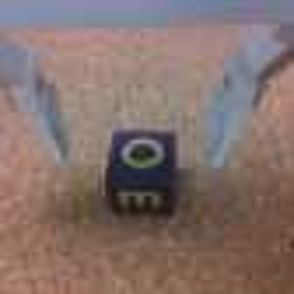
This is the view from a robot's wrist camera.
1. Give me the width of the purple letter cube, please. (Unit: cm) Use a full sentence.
The width of the purple letter cube is 3.4 cm.
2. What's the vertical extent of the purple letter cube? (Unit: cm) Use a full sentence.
The purple letter cube rises 3.6 cm from the table.
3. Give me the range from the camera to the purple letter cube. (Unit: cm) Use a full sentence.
Relative to the camera, the purple letter cube sits at a depth of 18.9 cm.
